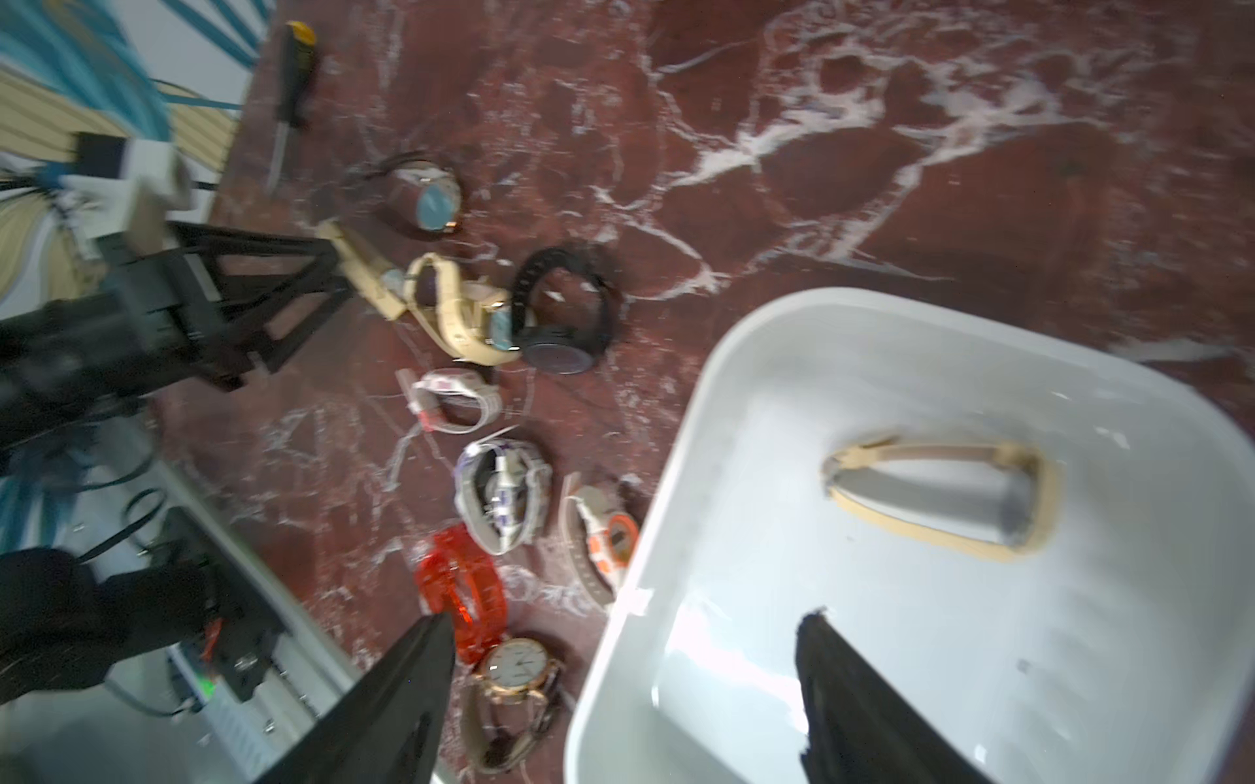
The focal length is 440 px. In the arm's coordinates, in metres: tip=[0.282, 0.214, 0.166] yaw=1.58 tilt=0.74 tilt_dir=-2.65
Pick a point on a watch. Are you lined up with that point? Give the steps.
Watch: pixel (559, 349)
Going straight down, the gripper lands at: (729, 541)
Offset right in the image ≈ -0.084 m
Offset up in the image ≈ 0.095 m
Image right, in the arm's axes = (cos(yaw), sin(yaw)) = (cos(1.58), sin(1.58)) = (-0.009, 1.000)
Image up, in the arm's axes = (-sin(yaw), cos(yaw)) = (-1.000, -0.009)
Move = offset right · image right + offset up · image up = -0.084 · (-0.009, 1.000) + 0.095 · (-1.000, -0.009) = (-0.094, -0.085) m
Target = tip + move = (0.282, 0.214) + (-0.094, -0.085) = (0.188, 0.129) m
Distance to move = √((-0.094)² + (-0.085)²) = 0.127 m
Lined up (within 0.02 m)? 0.127 ≥ 0.02, so no
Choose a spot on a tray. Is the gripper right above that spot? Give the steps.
Tray: pixel (1074, 660)
Going straight down, the gripper lands at: (729, 541)
Offset right in the image ≈ 0.130 m
Offset up in the image ≈ -0.032 m
Image right, in the arm's axes = (cos(yaw), sin(yaw)) = (cos(1.58), sin(1.58)) = (-0.009, 1.000)
Image up, in the arm's axes = (-sin(yaw), cos(yaw)) = (-1.000, -0.009)
Move = offset right · image right + offset up · image up = 0.130 · (-0.009, 1.000) + (-0.032) · (-1.000, -0.009) = (0.031, 0.130) m
Target = tip + move = (0.282, 0.214) + (0.031, 0.130) = (0.313, 0.344) m
Distance to move = √(0.031² + 0.130²) = 0.134 m
Lined up (within 0.02 m)? 0.134 ≥ 0.02, so no
